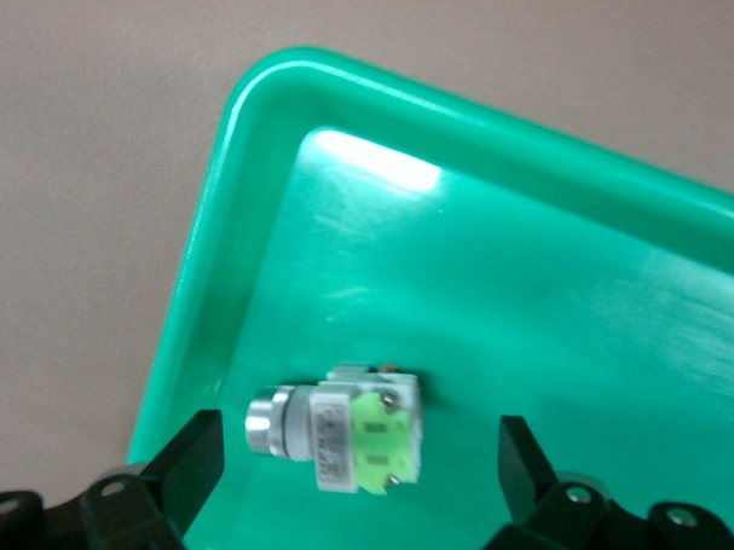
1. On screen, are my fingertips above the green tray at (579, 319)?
no
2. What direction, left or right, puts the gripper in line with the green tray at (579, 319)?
right
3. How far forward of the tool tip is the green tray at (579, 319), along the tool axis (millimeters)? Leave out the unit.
11
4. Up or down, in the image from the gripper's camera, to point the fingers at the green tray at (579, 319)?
up
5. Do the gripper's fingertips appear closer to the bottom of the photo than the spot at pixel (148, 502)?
no
